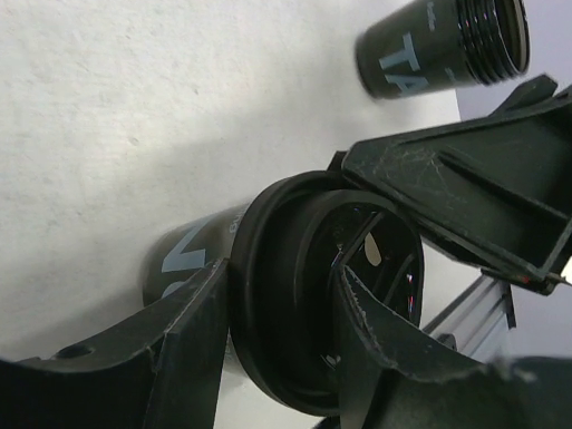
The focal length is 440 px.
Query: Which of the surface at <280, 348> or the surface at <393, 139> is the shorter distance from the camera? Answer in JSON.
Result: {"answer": "surface at <280, 348>"}
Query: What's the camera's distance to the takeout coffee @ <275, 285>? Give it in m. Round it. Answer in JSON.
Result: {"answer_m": 0.14}
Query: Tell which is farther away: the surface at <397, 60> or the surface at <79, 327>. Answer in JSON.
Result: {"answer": "surface at <397, 60>"}
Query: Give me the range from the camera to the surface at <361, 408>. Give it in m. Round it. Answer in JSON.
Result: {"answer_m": 0.07}
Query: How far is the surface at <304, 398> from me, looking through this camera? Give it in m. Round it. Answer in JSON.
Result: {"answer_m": 0.14}
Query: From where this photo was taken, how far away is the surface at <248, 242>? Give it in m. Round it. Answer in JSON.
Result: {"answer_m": 0.14}
